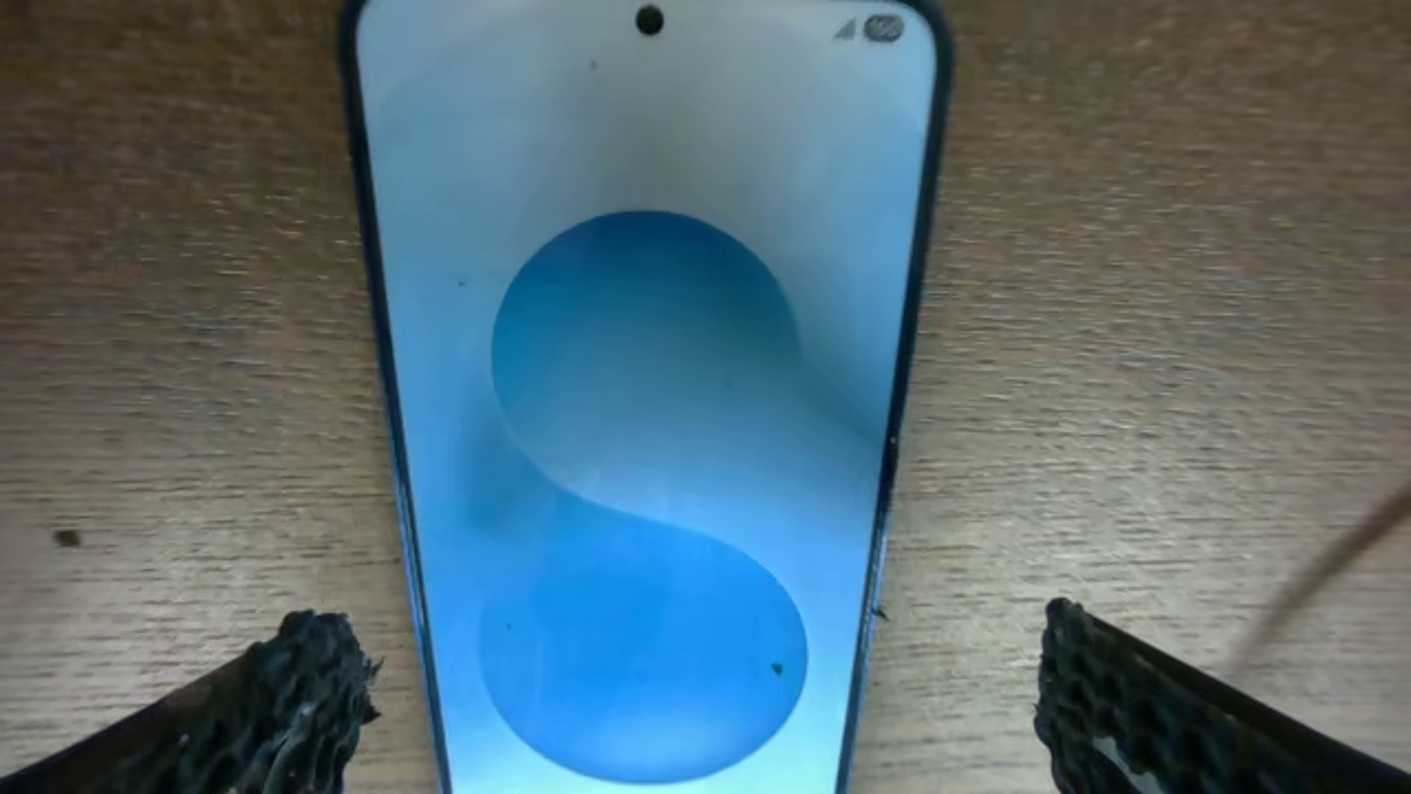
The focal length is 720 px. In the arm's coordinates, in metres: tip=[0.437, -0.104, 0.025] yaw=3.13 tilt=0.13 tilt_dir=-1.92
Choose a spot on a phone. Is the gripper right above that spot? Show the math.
Phone: pixel (644, 166)
Going straight down, the gripper lands at: (695, 560)
Error right in the image ≈ -0.007 m
Error up in the image ≈ 0.061 m
Image right, in the arm's axes = (cos(yaw), sin(yaw)) = (cos(3.13), sin(3.13)) = (-1.000, 0.012)
Image up, in the arm's axes = (-sin(yaw), cos(yaw)) = (-0.012, -1.000)
Move = error right · image right + error up · image up = -0.007 · (-1.000, 0.012) + 0.061 · (-0.012, -1.000) = (0.006, -0.061) m
New position = tip + move = (0.437, -0.104) + (0.006, -0.061) = (0.443, -0.165) m
Length of the move = √(0.006² + (-0.061)²) = 0.061 m
Lined up (within 0.02 m)? 0.061 ≥ 0.02, so no
